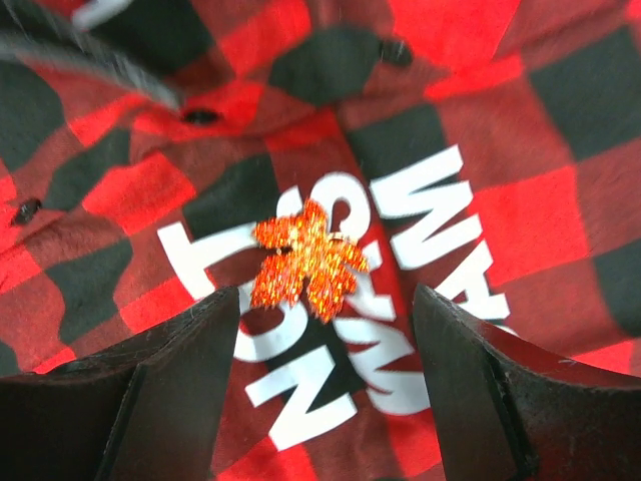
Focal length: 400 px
Tell me the distance between the camera and the spot at <405, 269>.
15.7 cm

Find the distance between the spot at <405, 269> and the spot at <167, 282>.
9.7 cm

How far does the camera sit from the spot at <293, 464>?
16.9 cm

In three-dimensional space, how far apart are the spot at <160, 218> and the spot at <293, 464>?
11.9 cm

Tell me the distance from the viewpoint to the spot at <167, 282>.
16.2 cm

Camera distance of the spot at <218, 134>?
15.3 cm

Can you tell how far the spot at <377, 171> is from the camera?
14.6 cm

Does the spot at <263, 94> sit beyond the 7 cm mark from the camera?
yes

